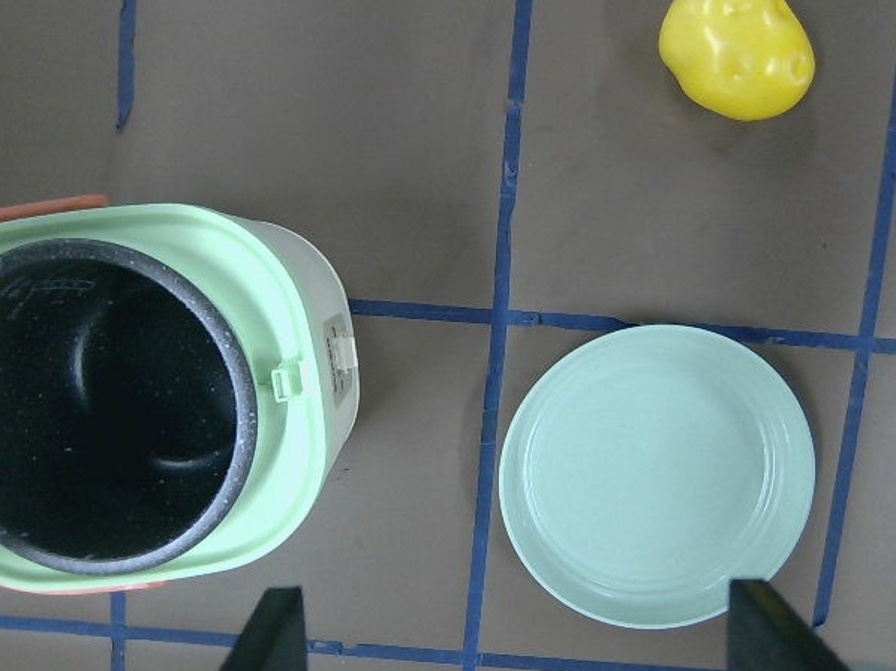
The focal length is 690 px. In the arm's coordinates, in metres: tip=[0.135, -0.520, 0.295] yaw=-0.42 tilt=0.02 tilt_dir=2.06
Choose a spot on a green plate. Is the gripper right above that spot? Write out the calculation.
Green plate: at (658, 469)
Spot straight below the gripper: (488, 398)
Gap right in the image: about 0.112 m
Gap up in the image: about -0.049 m
Image right, in the arm's axes = (cos(yaw), sin(yaw)) = (cos(-0.42), sin(-0.42)) = (0.913, -0.408)
Image up, in the arm's axes = (-sin(yaw), cos(yaw)) = (0.408, 0.913)
Move = gap right * image right + gap up * image up = 0.112 * (0.913, -0.408) + (-0.049) * (0.408, 0.913) = (0.082, -0.090) m
Target = tip + move = (0.135, -0.520) + (0.082, -0.090) = (0.217, -0.610) m
Length of the move = sqrt(0.082^2 + (-0.090)^2) = 0.122 m
Lined up (within 0.02 m)? 0.122 >= 0.02, so no
